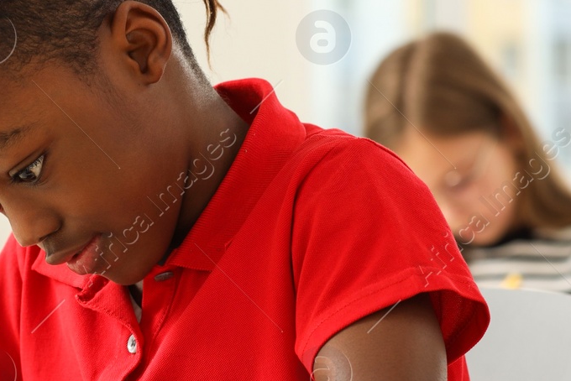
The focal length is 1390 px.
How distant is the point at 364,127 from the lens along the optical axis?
266cm

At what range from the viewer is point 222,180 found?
1067 mm

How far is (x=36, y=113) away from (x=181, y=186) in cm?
16

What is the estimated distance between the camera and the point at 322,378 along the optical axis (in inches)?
35.2

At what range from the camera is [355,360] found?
2.83ft

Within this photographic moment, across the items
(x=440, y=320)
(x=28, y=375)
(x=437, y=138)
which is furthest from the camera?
(x=437, y=138)

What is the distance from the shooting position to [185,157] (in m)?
1.04

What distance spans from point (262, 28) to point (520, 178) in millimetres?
1305

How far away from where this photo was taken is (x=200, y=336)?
1.00 meters

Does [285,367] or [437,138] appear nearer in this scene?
[285,367]

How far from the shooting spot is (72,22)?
0.96 meters

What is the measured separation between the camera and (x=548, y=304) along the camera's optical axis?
122cm

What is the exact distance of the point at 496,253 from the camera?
8.57 feet

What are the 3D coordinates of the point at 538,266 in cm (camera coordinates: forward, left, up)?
(257, -46, -14)

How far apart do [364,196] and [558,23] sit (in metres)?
3.76

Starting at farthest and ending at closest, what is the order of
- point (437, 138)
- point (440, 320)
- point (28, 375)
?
point (437, 138) → point (28, 375) → point (440, 320)

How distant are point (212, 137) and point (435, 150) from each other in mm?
1517

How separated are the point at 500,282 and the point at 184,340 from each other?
1575mm

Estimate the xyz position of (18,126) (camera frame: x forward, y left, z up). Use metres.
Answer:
(0.91, 0.18, 0.04)

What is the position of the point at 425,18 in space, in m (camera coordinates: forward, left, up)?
(4.34, -0.43, 0.53)

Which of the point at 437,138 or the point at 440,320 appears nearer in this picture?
the point at 440,320

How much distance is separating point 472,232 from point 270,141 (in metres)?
1.56
